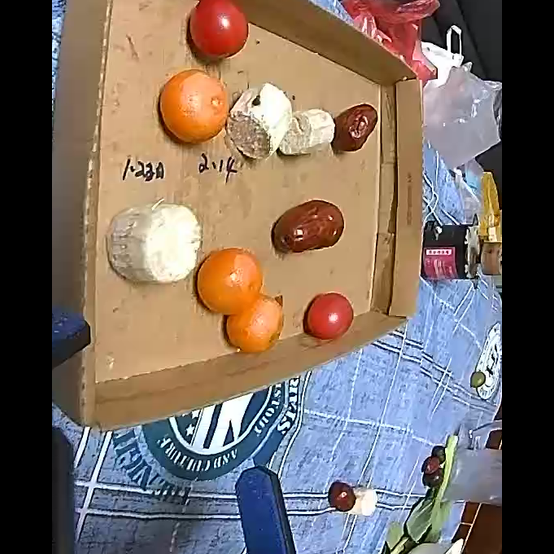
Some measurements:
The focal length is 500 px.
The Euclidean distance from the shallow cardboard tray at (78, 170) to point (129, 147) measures 5.2 cm.
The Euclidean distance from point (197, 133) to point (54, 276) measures 9.1 cm.
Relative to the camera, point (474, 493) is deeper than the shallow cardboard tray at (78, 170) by 44.1 cm.
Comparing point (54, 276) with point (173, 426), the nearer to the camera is point (54, 276).
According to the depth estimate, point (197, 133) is 21.7 cm from the camera.
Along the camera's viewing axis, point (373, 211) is 41.0 cm out.
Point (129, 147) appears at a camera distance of 21.0 cm.
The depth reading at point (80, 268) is 16.5 cm.
